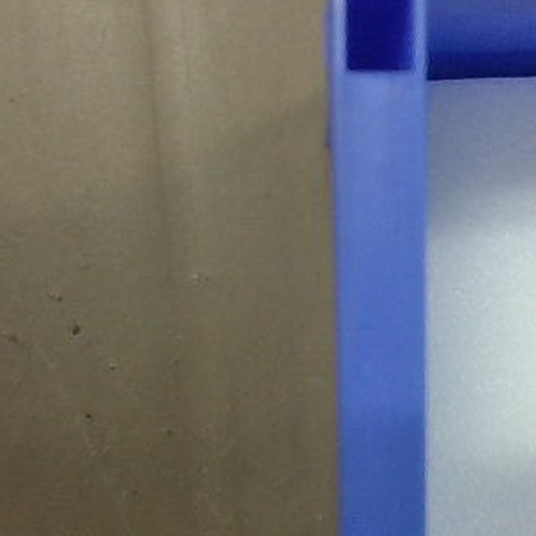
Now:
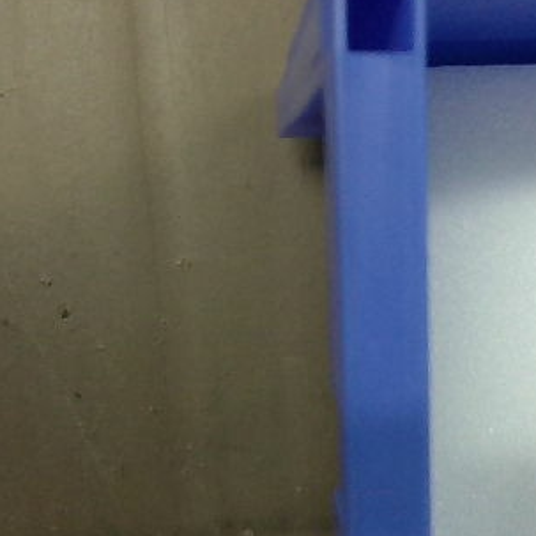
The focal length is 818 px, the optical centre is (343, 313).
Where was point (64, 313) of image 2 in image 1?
[75, 330]
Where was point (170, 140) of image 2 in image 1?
[187, 148]
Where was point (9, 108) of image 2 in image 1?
[19, 114]
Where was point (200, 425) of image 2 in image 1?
[216, 448]
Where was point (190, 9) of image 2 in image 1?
[209, 10]
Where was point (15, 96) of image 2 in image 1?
[25, 101]
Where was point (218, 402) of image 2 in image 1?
[235, 424]
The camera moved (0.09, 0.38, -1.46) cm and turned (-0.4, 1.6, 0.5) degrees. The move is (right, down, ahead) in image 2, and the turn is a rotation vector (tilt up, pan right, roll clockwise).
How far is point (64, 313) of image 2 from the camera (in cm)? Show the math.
Same point in image 1: (75, 330)
Lens distortion: small
Without the rotation = (75, 330) rotated by (0.4, -1.6, -0.5) degrees = (50, 327)
Parallax in x = 50 − 64 = -14 px
Pixels from centre = 50 − 343 = -293 px
Depth = (focal length × move right − pixels from centre × move ahead) ÷ parallax = (818 × 0.09 − (-293) × (-1.46)) ÷ (-14) = (73.62 − 427.78) ÷ (-14) = -354.16 ÷ (-14) = 25.3 cm
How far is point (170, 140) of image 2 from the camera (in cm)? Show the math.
Same point in image 1: (187, 148)
Lens distortion: small
Without the rotation = (187, 148) rotated by (0.4, -1.6, -0.5) degrees = (161, 143)
Parallax in x = 161 − 170 = -9 px, too small to triangulate
Estimated depth ≈ 24.4 cm
